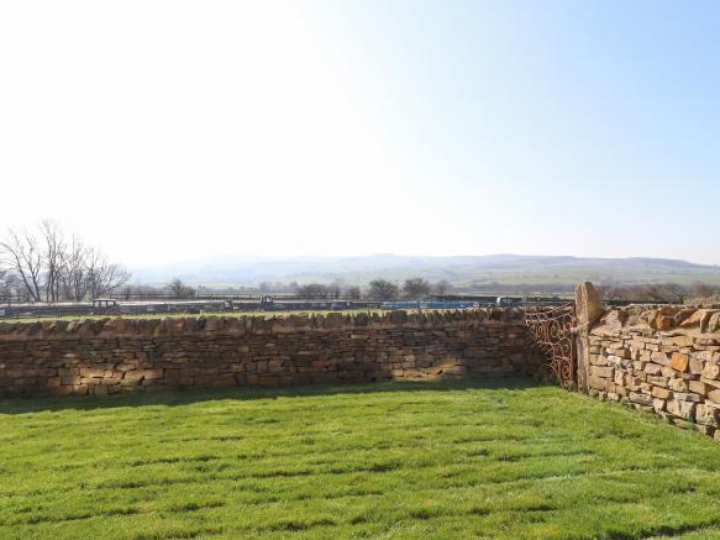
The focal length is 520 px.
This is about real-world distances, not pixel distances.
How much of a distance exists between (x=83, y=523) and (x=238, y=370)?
6.44m

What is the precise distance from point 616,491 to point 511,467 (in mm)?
1046

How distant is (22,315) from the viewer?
32615 millimetres

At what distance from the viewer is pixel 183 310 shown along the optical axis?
3356cm

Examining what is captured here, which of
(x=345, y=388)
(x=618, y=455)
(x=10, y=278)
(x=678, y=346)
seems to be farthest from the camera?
(x=10, y=278)

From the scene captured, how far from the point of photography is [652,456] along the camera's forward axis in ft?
18.9

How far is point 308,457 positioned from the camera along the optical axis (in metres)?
5.91

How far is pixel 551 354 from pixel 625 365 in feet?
7.11

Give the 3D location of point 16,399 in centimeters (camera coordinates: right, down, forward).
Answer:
(-673, 256, 1029)

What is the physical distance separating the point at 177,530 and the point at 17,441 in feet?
14.7

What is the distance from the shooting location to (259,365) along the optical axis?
1084 cm

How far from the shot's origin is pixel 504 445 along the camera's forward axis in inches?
244

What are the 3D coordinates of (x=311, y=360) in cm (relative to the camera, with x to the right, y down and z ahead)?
(-102, 193, 1101)

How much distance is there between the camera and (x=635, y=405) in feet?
27.0

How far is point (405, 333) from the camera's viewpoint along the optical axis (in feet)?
37.2

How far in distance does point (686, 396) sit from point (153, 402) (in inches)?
344

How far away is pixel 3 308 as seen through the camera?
3204cm

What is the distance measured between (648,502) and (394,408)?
176 inches

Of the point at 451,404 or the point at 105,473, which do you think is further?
the point at 451,404

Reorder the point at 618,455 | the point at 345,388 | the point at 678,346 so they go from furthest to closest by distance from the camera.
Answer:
the point at 345,388, the point at 678,346, the point at 618,455

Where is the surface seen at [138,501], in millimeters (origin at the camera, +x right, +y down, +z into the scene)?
(-2053, 2154, 4810)

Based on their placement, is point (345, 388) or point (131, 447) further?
point (345, 388)

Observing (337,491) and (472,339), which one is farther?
(472,339)
